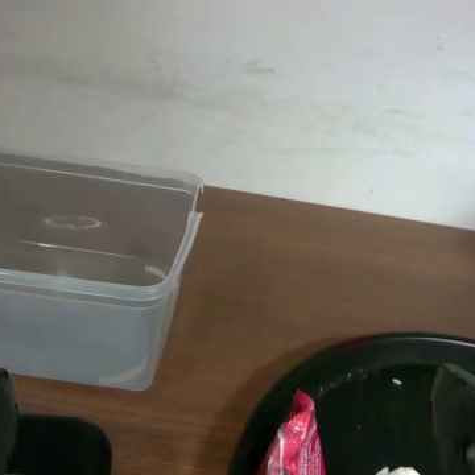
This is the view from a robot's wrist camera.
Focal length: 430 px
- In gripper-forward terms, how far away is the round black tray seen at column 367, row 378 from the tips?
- About 18.0 centimeters
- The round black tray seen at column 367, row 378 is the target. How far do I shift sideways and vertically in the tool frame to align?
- Right 10.9 centimeters / down 17.1 centimeters
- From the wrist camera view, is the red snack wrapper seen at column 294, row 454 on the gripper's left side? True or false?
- False
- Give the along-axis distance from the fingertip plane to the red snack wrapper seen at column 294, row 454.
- About 8.6 centimeters
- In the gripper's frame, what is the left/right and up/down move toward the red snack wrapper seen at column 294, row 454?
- Right 3.7 centimeters / down 13.5 centimeters
